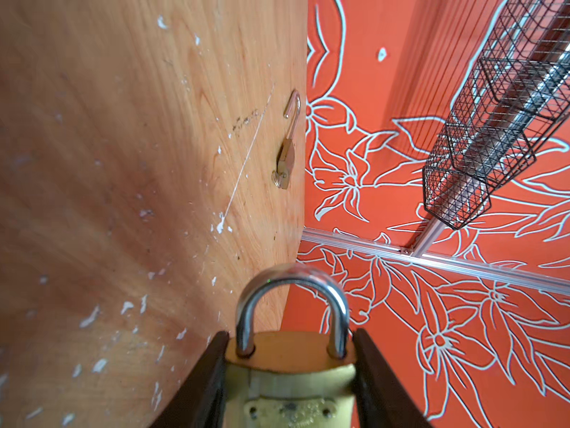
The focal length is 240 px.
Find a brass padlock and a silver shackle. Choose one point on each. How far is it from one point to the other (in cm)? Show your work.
Brass padlock: at (288, 376), depth ≈ 7.4 cm
Silver shackle: at (298, 274), depth ≈ 7.7 cm
Gap in the image plane ≈ 2.9 cm
Depth gap = 7.7 - 7.4 = 0.3 cm
Distance = sqrt(gap in the image plane^2 + depth gap^2) = sqrt(2.9^2 + 0.3^2) = 2.9 cm
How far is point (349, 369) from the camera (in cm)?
7.3
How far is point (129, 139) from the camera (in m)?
0.101
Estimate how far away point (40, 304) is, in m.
0.078
